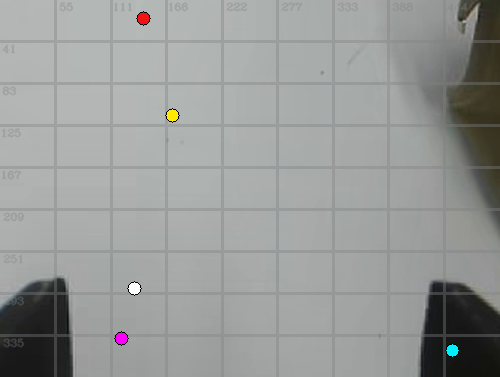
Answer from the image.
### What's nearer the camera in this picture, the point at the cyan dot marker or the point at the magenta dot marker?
The point at the cyan dot marker

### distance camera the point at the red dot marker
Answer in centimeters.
54.8 cm

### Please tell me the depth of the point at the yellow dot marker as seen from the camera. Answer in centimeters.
48.5 cm

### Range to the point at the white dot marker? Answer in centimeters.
40.1 cm

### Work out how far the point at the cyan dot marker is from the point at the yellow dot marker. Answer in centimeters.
39.3 cm

